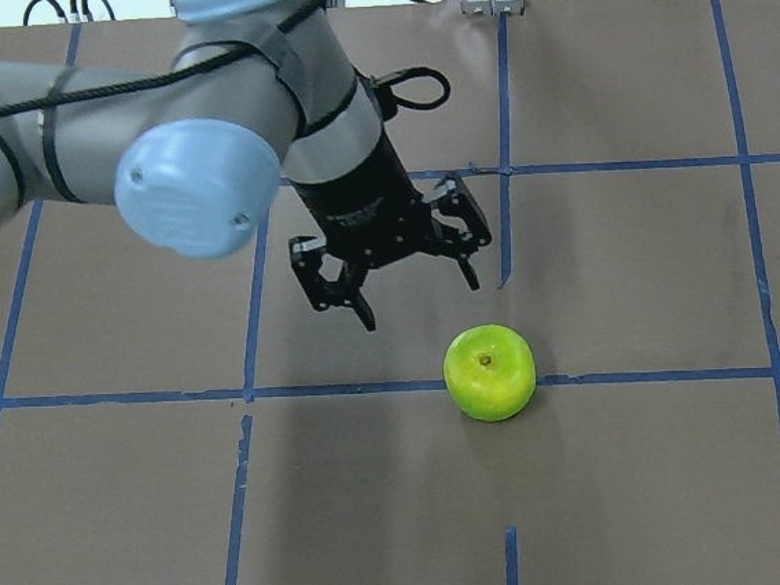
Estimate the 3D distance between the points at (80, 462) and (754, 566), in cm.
60.3
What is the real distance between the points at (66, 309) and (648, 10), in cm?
69.2
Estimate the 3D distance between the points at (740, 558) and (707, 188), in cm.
37.5
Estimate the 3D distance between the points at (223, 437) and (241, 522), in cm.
8.3
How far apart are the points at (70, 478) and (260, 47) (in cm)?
50.0
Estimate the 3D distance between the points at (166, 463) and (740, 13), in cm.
76.4
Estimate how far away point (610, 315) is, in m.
0.907
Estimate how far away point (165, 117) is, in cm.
49.4
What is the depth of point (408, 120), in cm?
102.1
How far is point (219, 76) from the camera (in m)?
0.509
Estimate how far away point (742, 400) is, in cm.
86.5
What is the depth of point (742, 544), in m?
0.809
